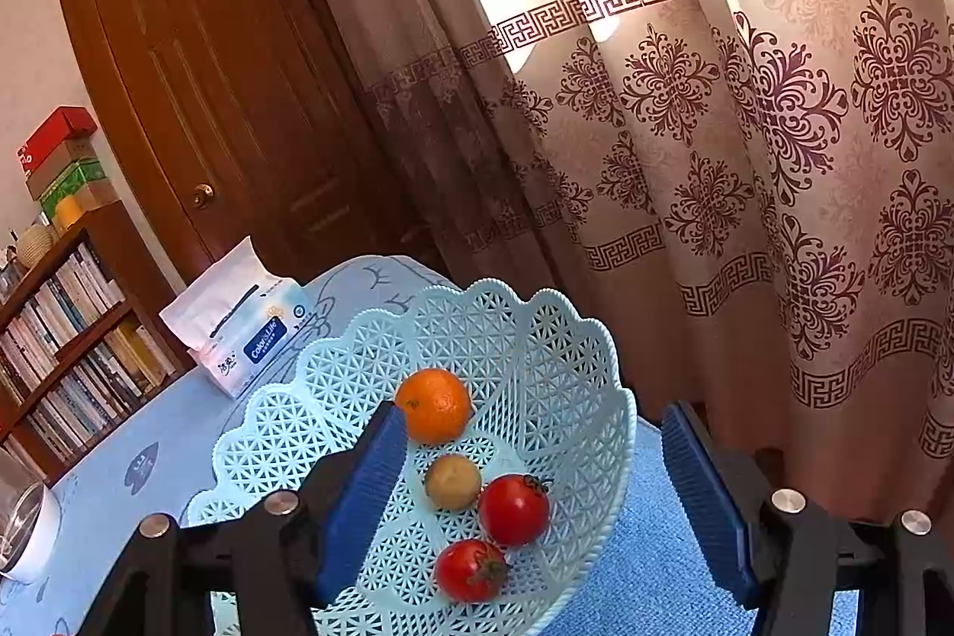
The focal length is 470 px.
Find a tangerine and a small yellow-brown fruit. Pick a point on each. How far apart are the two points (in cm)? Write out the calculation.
Tangerine: pixel (435, 401), depth ≈ 22.1 cm
Small yellow-brown fruit: pixel (452, 480), depth ≈ 19.1 cm
Offset across the image ≈ 3.1 cm
Depth offset = 22.1 − 19.1 = 3.0 cm
Total distance = √(offset across the image² + depth offset²) = √(3.1² + 3.0²) = 4.3 cm
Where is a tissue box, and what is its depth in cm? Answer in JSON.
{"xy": [236, 315], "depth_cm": 38.8}
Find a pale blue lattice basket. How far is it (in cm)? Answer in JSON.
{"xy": [554, 415], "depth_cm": 20.7}
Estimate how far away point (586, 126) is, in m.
0.697
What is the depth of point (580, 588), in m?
0.148
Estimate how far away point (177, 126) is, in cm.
102.3
